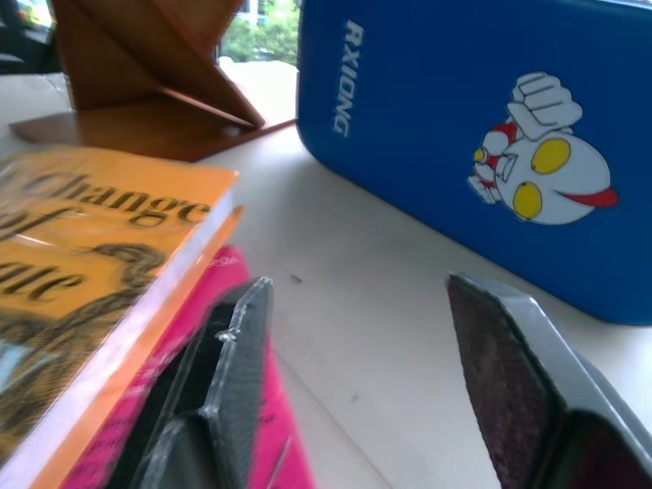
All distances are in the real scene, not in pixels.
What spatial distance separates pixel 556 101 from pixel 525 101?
0.64 inches

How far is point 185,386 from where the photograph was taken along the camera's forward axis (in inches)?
2.45

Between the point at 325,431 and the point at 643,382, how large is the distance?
0.192 meters

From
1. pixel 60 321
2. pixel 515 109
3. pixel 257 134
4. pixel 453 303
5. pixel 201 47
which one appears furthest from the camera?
pixel 257 134

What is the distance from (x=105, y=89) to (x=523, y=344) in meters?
0.469

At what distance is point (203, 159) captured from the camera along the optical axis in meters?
0.375

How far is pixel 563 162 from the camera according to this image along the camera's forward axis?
227mm

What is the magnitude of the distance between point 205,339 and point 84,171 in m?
0.184

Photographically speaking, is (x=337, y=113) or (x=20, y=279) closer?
(x=20, y=279)

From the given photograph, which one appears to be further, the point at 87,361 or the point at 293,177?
the point at 293,177

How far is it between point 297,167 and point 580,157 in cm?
23.4

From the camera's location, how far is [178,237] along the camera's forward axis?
0.568 ft

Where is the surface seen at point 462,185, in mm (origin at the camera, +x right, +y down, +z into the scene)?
(98, -41, 279)

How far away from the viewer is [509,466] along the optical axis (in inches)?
2.71

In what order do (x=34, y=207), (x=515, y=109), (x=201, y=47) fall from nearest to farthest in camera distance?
1. (x=34, y=207)
2. (x=515, y=109)
3. (x=201, y=47)

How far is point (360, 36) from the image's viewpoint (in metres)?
0.280

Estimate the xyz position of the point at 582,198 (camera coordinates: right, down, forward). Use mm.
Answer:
(151, -27, 229)

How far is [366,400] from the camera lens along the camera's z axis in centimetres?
19.7

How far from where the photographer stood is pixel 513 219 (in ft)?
0.867

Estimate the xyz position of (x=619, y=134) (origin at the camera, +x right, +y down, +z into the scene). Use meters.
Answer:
(0.153, -0.056, 0.203)

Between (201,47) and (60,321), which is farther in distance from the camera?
(201,47)

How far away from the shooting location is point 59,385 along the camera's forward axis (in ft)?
0.374

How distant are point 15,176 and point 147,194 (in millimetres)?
73
